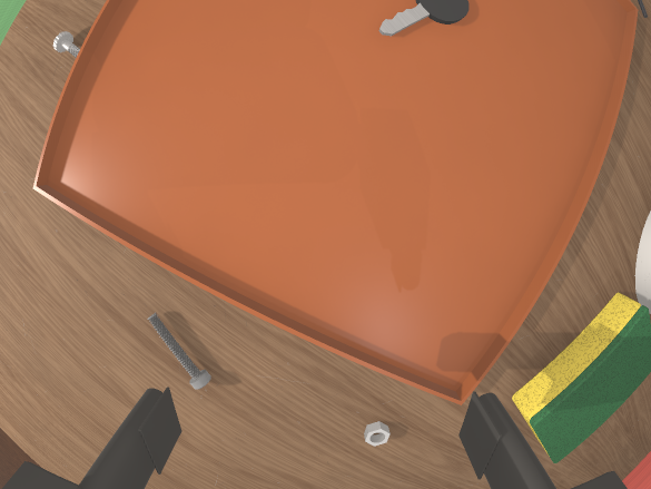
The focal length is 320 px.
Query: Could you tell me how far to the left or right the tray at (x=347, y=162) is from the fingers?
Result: 0.4 inches to the right
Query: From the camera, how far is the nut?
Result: ~6.6 inches
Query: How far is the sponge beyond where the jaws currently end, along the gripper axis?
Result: ~1.3 inches
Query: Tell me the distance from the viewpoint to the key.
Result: ~4.1 inches
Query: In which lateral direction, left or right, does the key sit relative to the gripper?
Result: Right
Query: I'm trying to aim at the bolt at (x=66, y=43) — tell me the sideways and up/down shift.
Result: 5.3 inches to the left and 6.1 inches up
